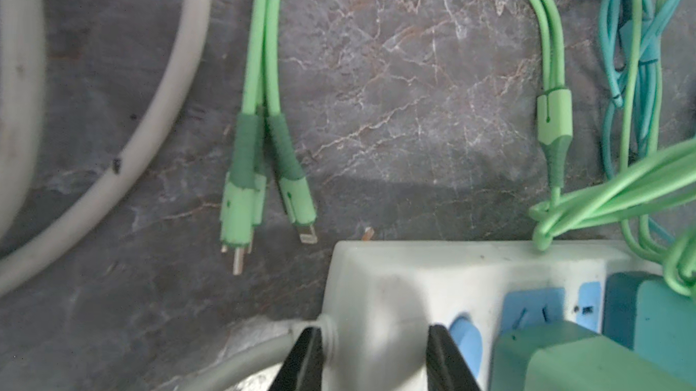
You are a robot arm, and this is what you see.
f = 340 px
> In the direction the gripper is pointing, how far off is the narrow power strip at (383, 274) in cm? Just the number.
0.7
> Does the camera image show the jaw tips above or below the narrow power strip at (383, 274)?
below
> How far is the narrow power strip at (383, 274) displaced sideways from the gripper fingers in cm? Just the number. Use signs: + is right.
+0.4
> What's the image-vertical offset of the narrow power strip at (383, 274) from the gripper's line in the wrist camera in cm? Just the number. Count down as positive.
-1.8
